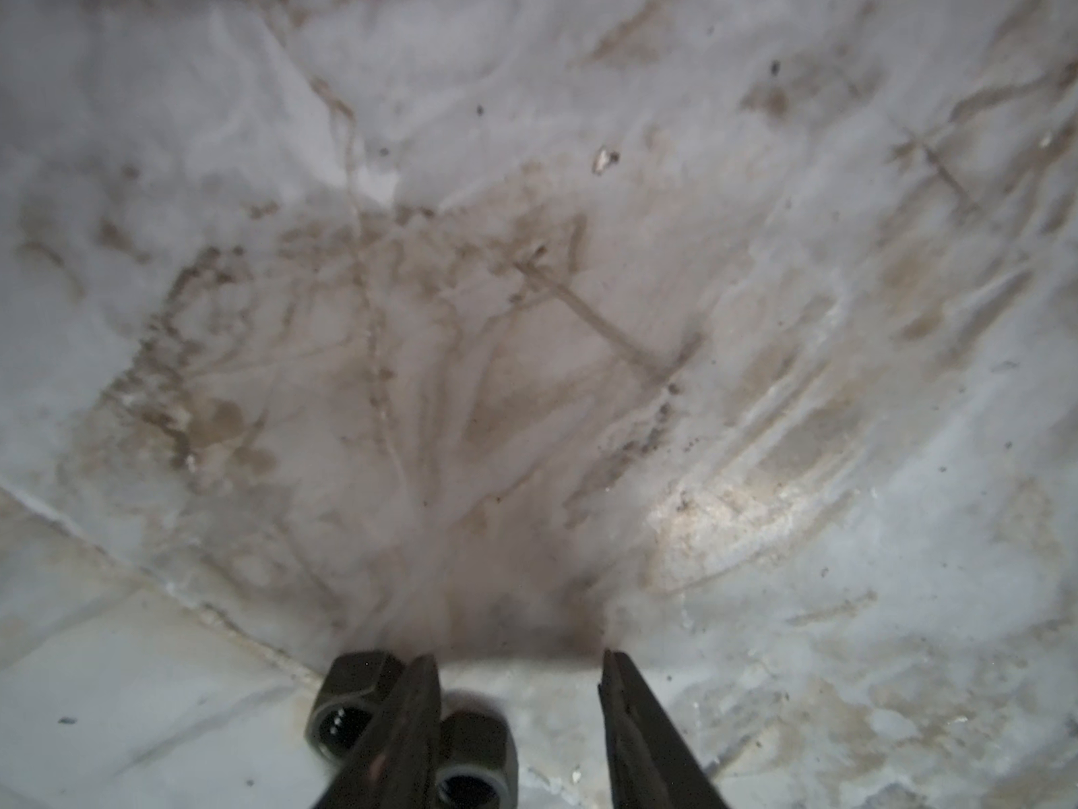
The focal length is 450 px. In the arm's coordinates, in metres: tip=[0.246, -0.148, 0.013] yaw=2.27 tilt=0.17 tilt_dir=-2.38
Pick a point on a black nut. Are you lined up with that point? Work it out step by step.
Black nut: at (362, 678)
Where the gripper would land: (518, 657)
Error right in the image ~ -0.033 m
Error up in the image ~ 0.000 m
Image right, in the arm's axes = (cos(yaw), sin(yaw)) = (cos(2.27), sin(2.27)) = (-0.644, 0.765)
Image up, in the arm's axes = (-sin(yaw), cos(yaw)) = (-0.765, -0.644)
Move = error right * image right + error up * image up = -0.033 * (-0.644, 0.765) + 0.000 * (-0.765, -0.644) = (0.021, -0.025) m
New position = tip + move = (0.246, -0.148) + (0.021, -0.025) = (0.267, -0.173) m
Distance to move = sqrt(0.021**2 + (-0.025)**2) = 0.033 m
Lined up (within 0.02 m)? 0.033 >= 0.02, so no
